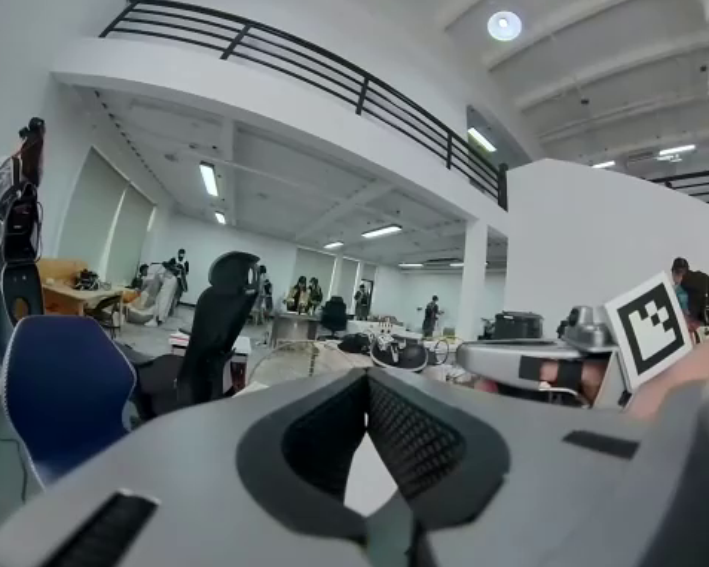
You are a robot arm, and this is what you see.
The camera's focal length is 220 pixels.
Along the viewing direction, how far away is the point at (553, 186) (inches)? 109.0 in.
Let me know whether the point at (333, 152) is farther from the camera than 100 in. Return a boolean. False
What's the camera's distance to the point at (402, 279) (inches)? 229.0 in.
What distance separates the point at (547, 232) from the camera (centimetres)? 285.5 cm.
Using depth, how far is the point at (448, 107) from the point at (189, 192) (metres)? 5.482 m.
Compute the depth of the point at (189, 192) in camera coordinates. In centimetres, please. 410.0 cm.
